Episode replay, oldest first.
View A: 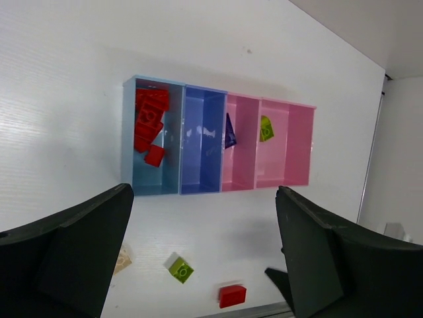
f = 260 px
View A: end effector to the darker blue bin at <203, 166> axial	0.216 meters
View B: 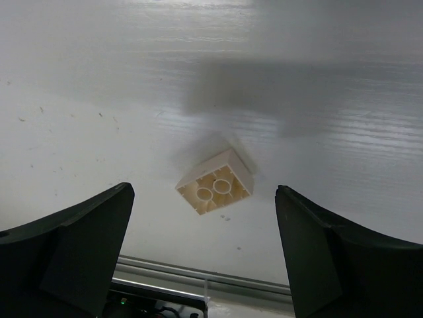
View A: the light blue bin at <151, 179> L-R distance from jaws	Left by 0.097 meters
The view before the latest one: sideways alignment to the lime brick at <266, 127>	Right by 0.117 meters
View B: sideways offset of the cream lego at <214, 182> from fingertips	Right by 0.008 meters
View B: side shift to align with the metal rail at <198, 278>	Left by 0.008 meters
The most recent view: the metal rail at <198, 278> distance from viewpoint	0.288 meters
